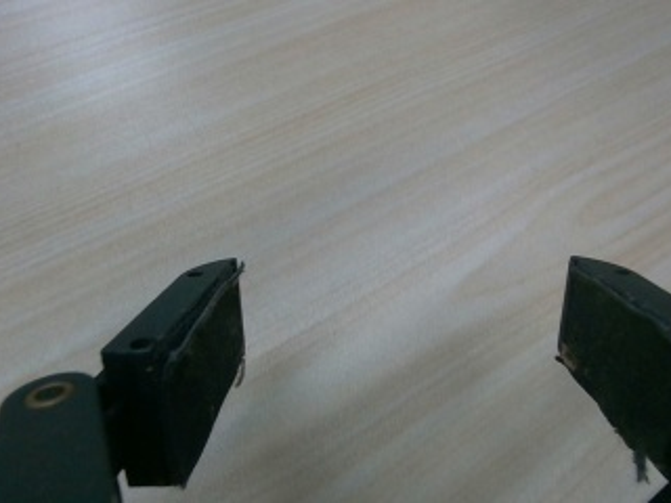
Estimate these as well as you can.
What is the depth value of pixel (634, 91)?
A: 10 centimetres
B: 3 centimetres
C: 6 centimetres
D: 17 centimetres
D
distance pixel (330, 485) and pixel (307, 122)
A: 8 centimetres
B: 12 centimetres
B
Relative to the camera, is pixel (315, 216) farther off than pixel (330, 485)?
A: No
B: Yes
B
